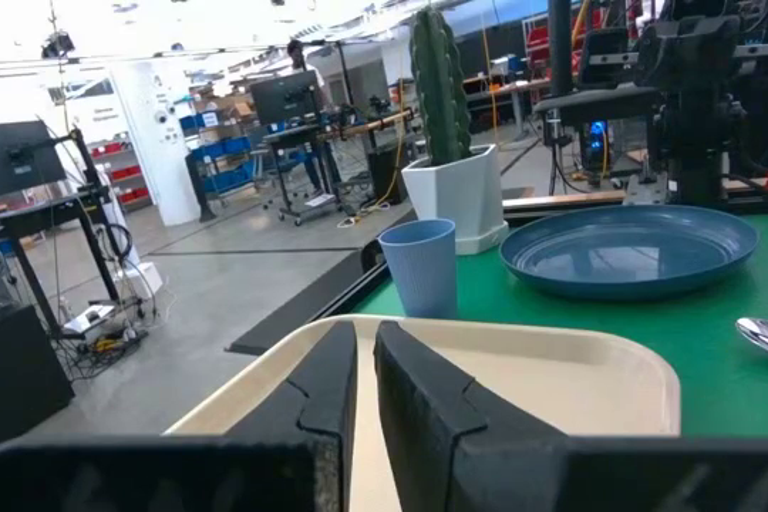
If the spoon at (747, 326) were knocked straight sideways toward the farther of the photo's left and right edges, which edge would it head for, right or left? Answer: Left.
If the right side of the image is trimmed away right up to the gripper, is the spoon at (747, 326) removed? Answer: Yes.
